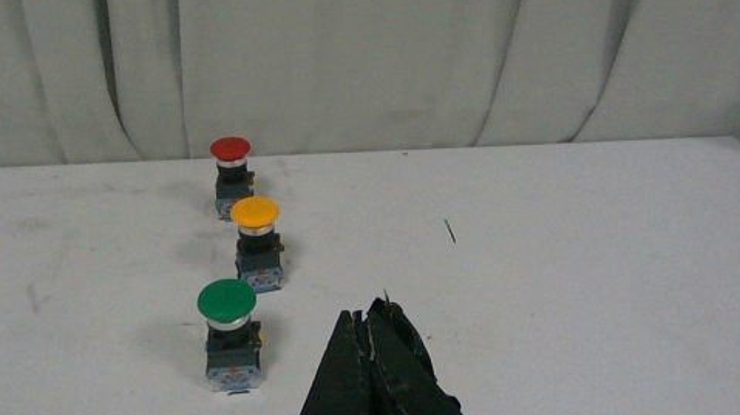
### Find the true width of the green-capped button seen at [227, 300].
approx. 3.7 cm

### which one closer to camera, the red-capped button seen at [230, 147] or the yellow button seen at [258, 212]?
the yellow button

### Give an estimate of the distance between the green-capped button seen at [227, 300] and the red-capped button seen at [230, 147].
approx. 21.6 cm

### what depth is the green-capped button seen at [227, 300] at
approx. 39.9 cm

